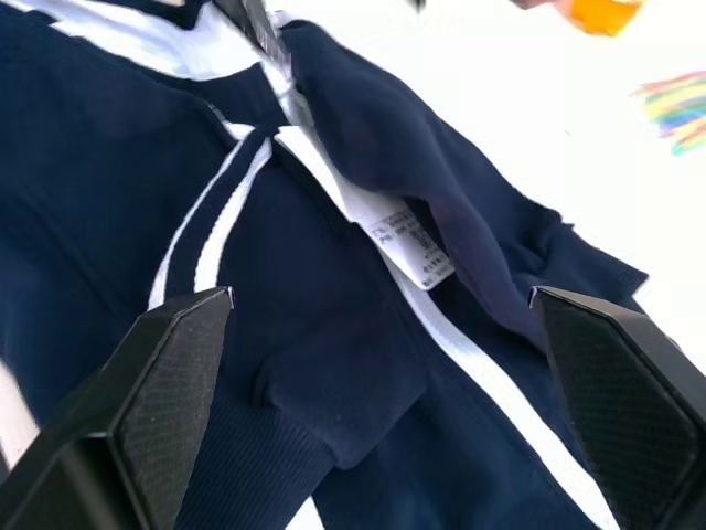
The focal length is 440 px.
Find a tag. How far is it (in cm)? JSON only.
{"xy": [383, 215], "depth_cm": 22.6}
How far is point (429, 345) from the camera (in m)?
0.193
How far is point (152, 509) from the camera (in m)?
0.064
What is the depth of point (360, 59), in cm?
27.0
